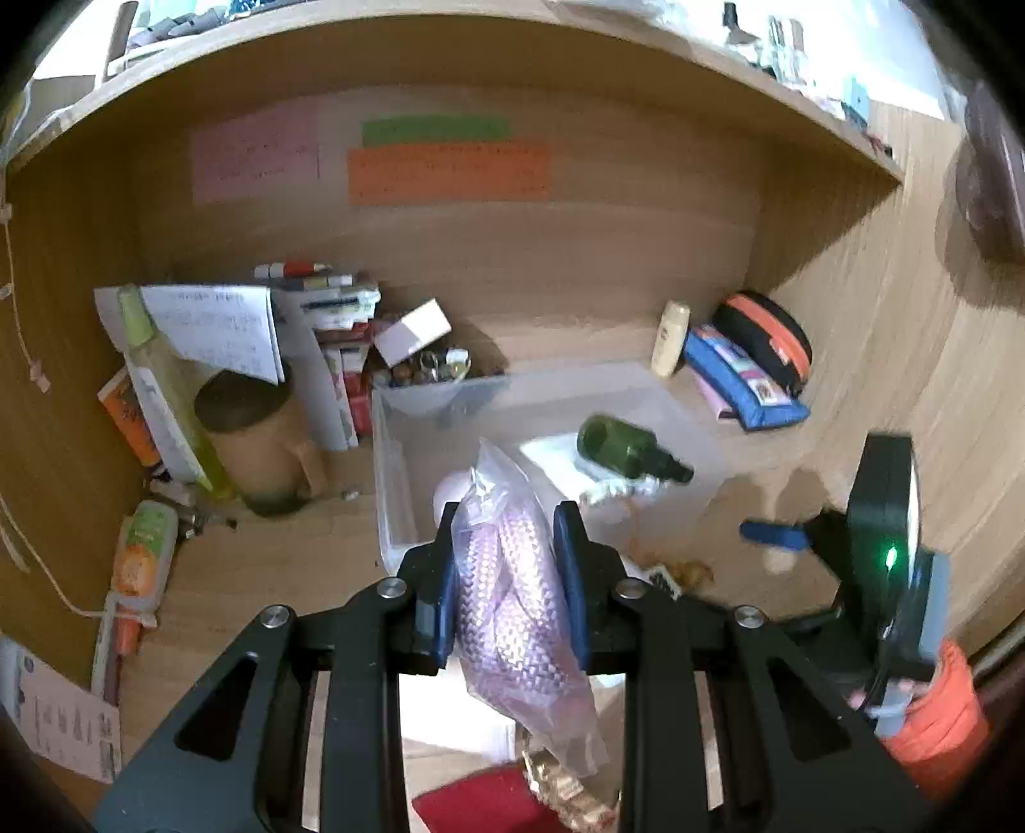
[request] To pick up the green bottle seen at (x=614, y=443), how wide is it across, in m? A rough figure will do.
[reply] around 0.04 metres
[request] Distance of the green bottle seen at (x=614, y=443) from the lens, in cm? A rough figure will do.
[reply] around 28 centimetres
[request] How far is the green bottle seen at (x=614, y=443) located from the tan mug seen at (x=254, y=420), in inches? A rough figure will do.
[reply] around 10 inches
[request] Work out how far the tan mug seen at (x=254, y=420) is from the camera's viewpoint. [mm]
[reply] around 234 millimetres
